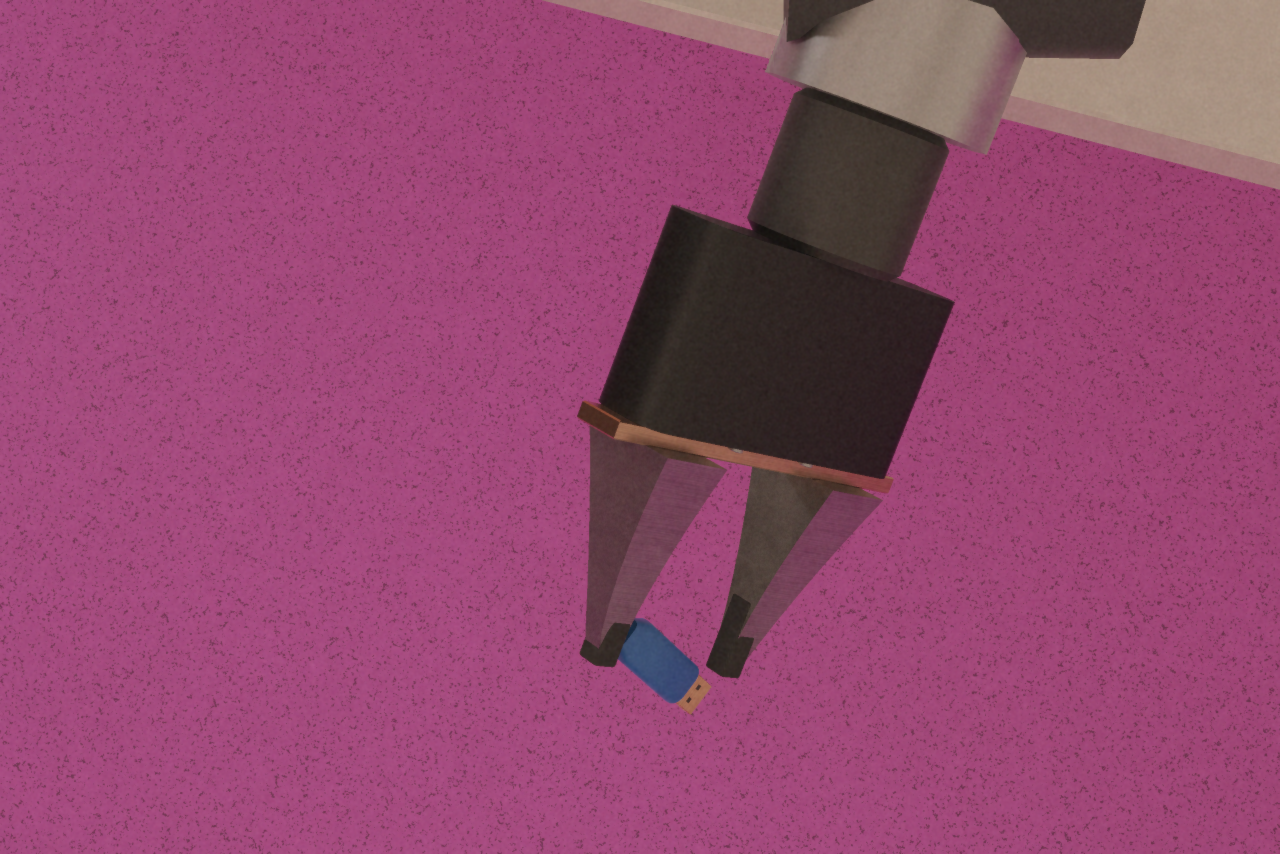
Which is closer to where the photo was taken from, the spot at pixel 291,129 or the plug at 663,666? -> plug at 663,666
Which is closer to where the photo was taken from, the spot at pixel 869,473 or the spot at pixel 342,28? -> spot at pixel 869,473
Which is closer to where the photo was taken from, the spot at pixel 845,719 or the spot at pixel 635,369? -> spot at pixel 635,369
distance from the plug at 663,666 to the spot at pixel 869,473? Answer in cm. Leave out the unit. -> 9.4
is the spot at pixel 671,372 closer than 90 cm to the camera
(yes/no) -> Yes
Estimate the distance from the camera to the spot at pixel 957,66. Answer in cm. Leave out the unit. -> 59.7
